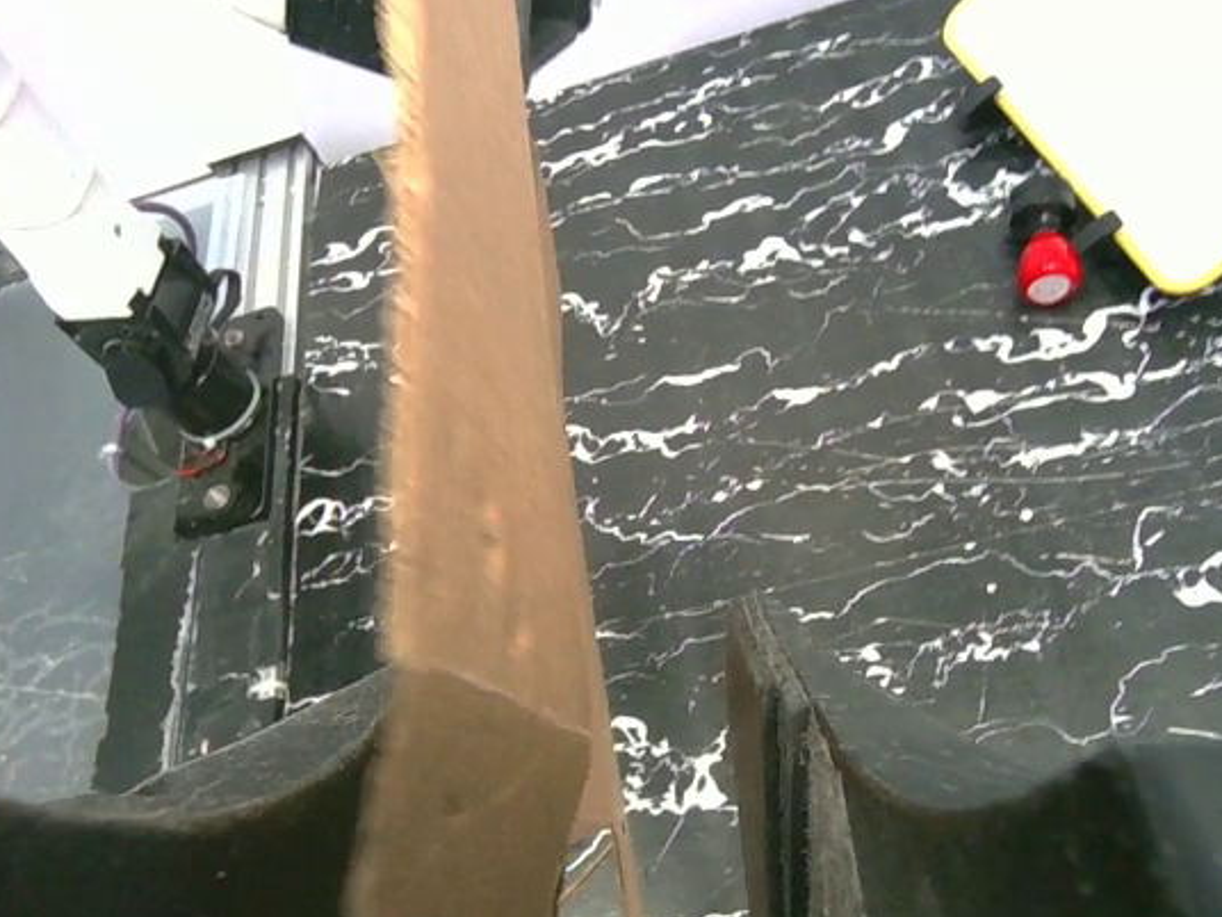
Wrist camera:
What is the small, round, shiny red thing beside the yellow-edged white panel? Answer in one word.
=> Knob
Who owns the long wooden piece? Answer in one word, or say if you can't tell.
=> Unknown
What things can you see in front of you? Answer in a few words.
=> Wooden piece, gripper jaws, robot arm, red knob, yellow-edged white panel, marbled surface
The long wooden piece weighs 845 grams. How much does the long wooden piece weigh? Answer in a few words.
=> 845 grams
